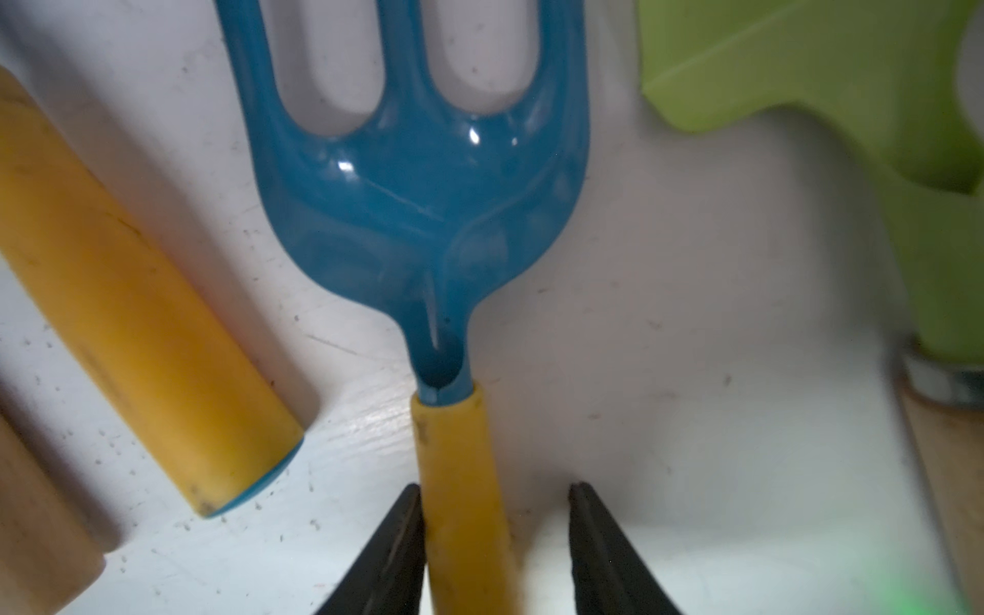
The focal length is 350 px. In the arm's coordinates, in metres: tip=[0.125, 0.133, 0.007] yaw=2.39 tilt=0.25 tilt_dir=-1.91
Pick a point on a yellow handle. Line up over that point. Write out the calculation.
Yellow handle: pixel (469, 549)
Going straight down, the gripper lands at: (492, 502)
Gap right in the image ≈ -0.004 m
Gap up in the image ≈ 0.002 m
Image right, in the arm's axes = (cos(yaw), sin(yaw)) = (cos(2.39), sin(2.39)) = (-0.731, 0.683)
Image up, in the arm's axes = (-sin(yaw), cos(yaw)) = (-0.683, -0.731)
Move = gap right × image right + gap up × image up = -0.004 × (-0.731, 0.683) + 0.002 × (-0.683, -0.731) = (0.002, -0.004) m
Target = tip + move = (0.125, 0.133) + (0.002, -0.004) = (0.127, 0.129) m
Distance to move = √(0.002² + (-0.004)²) = 0.004 m
Lined up before the move (within 0.02 m)? 0.004 < 0.02, so yes
